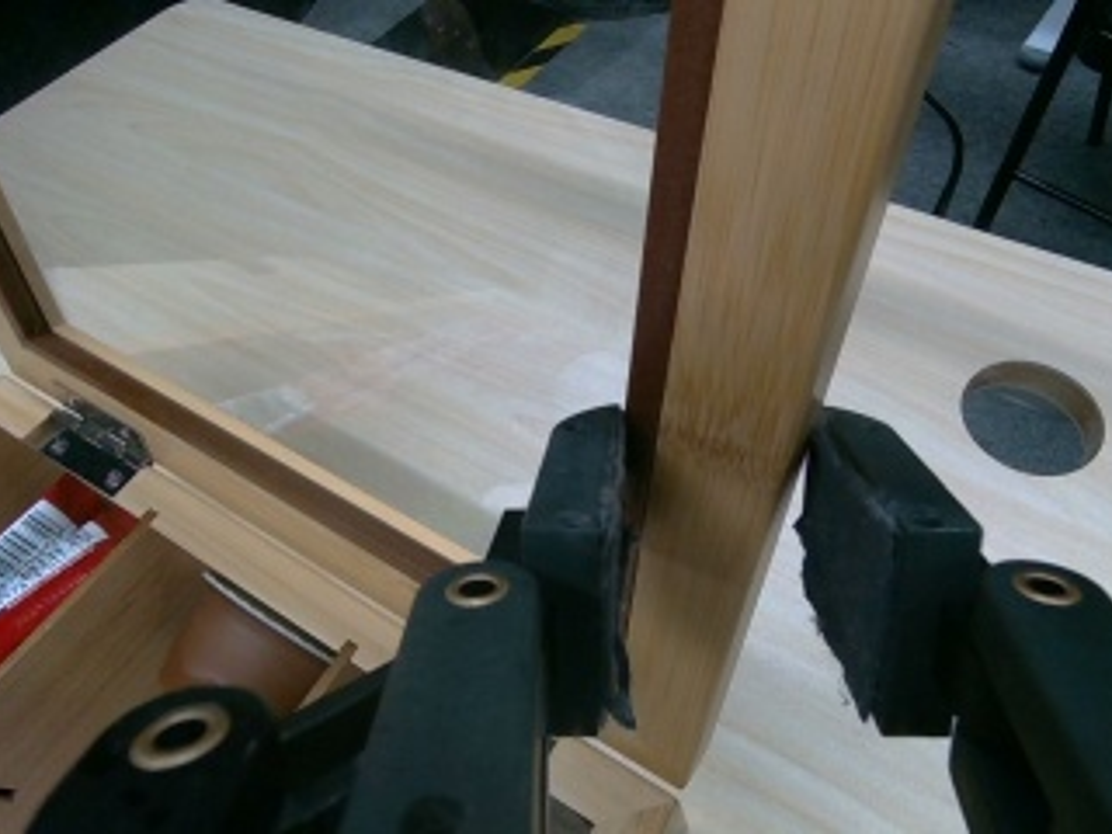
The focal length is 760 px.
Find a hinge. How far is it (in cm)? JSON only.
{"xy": [95, 446], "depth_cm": 20.7}
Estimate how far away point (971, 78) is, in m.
1.375
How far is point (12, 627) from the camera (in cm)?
18.8
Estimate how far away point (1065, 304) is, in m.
0.303
